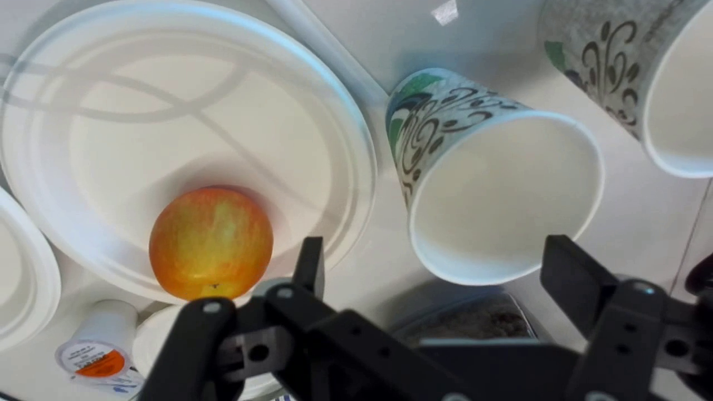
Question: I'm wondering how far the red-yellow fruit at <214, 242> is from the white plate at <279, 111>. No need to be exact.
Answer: Approximately 89 millimetres.

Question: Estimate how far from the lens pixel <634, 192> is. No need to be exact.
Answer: The depth is 327 millimetres.

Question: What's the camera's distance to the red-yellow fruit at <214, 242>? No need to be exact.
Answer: Somewhere near 244 millimetres.

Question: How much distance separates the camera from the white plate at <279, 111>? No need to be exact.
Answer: Depth: 253 millimetres.

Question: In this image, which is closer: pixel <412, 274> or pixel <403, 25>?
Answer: Pixel <403, 25> is nearer the lens.

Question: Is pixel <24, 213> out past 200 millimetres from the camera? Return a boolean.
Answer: true

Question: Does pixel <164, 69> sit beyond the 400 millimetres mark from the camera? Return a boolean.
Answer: false

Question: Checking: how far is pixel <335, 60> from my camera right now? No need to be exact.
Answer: Estimated at 241 millimetres.

